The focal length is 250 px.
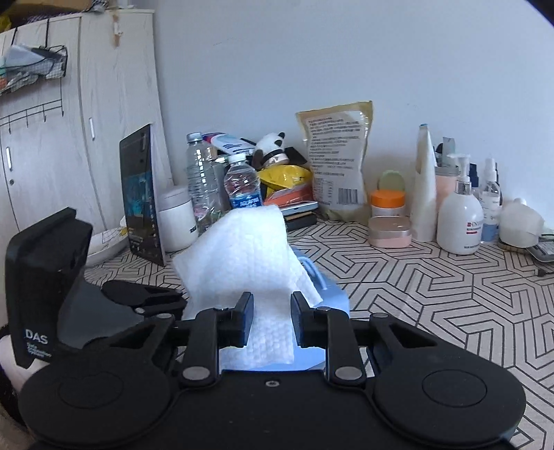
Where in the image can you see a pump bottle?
[459, 215]

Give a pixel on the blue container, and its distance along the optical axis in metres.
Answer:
(332, 298), 0.186 metres

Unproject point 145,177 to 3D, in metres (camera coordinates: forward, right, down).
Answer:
(0.393, -0.214, -0.107)

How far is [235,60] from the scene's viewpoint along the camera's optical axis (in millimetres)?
666

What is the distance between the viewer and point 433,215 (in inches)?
13.22

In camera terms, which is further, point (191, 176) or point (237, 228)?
point (191, 176)

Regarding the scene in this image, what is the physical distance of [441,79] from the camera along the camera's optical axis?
1.130ft

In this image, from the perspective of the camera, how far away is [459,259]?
0.953 feet

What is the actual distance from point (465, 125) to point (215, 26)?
2.726ft

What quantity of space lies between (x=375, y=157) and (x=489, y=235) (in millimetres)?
295

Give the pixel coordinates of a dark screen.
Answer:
(142, 194)

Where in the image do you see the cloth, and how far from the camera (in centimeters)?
[242, 249], 14.4 centimeters

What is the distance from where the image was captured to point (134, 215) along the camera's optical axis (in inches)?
17.82

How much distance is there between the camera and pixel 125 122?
86.9 centimetres

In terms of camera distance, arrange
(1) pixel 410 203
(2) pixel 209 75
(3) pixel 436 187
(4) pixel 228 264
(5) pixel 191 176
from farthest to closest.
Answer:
(2) pixel 209 75, (5) pixel 191 176, (1) pixel 410 203, (3) pixel 436 187, (4) pixel 228 264

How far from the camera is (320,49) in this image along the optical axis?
498mm

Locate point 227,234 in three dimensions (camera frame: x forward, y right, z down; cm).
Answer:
(14.6, -2.5, -0.4)

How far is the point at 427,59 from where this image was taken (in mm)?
346

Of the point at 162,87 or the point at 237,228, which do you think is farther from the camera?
the point at 162,87

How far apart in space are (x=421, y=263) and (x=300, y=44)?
595 mm

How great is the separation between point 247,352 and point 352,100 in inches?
22.31
